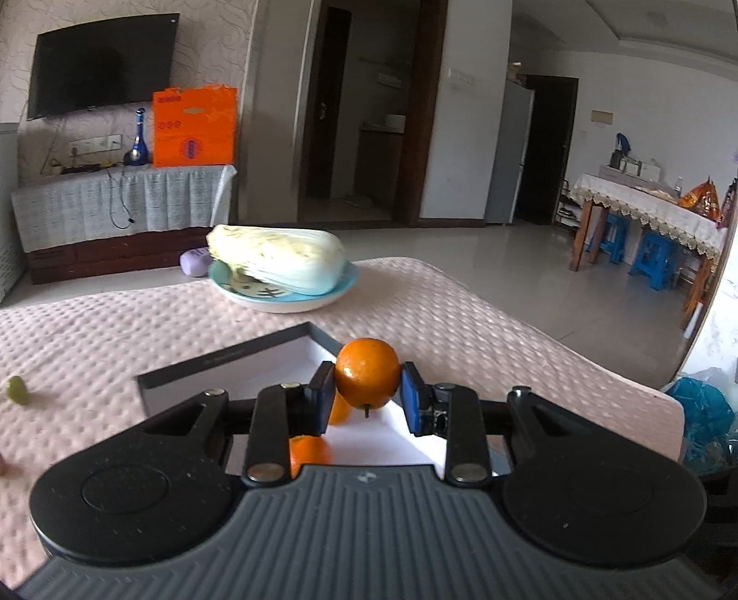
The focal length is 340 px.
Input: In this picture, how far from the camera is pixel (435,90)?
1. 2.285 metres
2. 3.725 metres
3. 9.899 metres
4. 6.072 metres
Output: 1.
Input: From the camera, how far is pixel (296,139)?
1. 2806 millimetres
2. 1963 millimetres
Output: 2.
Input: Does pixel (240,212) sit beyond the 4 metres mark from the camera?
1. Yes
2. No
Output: 2.
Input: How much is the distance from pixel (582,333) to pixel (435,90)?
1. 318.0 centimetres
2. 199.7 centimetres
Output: 2.
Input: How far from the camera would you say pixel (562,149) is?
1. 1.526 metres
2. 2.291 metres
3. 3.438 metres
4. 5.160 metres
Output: 3.
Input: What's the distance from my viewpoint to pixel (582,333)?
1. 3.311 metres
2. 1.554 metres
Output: 2.
